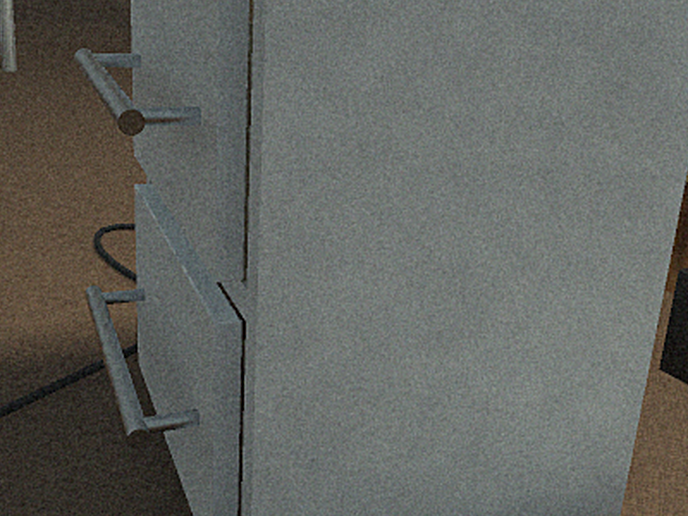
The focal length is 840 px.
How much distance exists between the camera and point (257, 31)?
0.31m

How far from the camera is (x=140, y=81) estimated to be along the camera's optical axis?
49.1 cm

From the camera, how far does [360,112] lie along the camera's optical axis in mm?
328

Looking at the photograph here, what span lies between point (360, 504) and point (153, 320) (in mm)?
184

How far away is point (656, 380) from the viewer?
643 mm

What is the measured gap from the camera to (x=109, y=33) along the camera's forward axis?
2.33 m

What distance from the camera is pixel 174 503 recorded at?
18.92 inches

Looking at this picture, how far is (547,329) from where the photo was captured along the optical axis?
408mm

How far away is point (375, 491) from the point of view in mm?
403

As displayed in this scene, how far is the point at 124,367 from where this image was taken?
44.5 cm

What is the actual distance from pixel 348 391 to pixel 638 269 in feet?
0.53

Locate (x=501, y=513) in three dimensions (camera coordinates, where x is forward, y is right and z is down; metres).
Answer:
(0.442, 0.082, 0.133)

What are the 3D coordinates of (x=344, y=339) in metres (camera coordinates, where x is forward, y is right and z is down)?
(0.364, 0.000, 0.035)

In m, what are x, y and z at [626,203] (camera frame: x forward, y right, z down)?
(0.399, 0.136, -0.026)

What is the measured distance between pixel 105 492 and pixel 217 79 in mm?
272
